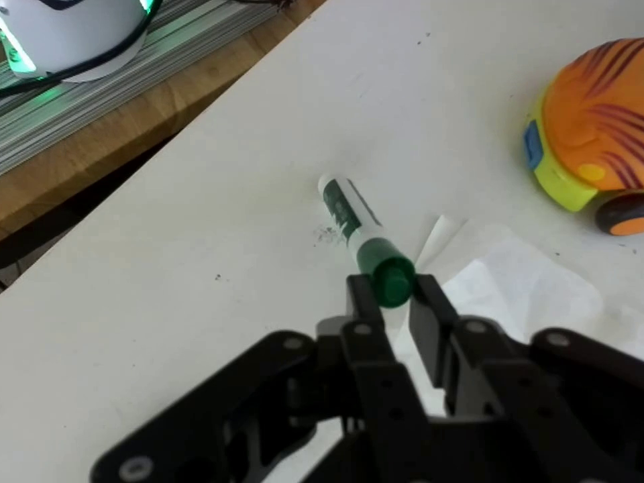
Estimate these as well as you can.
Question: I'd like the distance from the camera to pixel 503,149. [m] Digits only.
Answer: 0.281

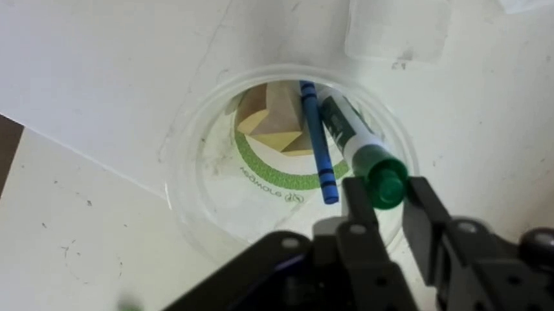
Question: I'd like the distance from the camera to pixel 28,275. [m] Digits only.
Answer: 0.651

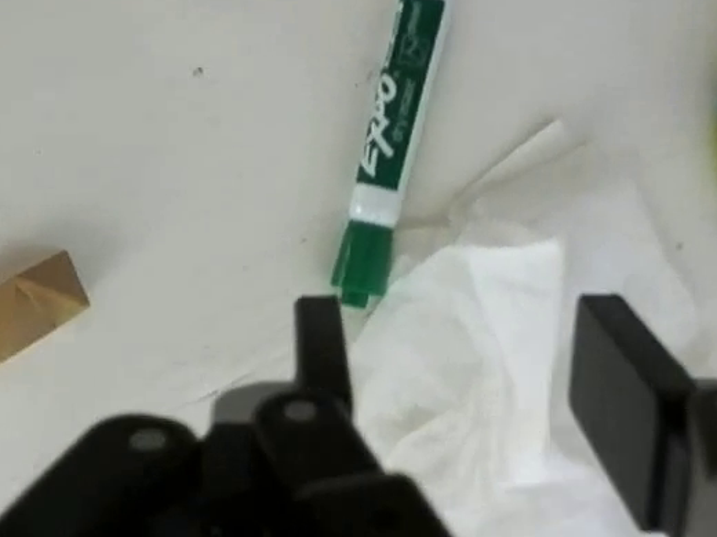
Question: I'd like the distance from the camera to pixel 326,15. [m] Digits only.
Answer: 0.351

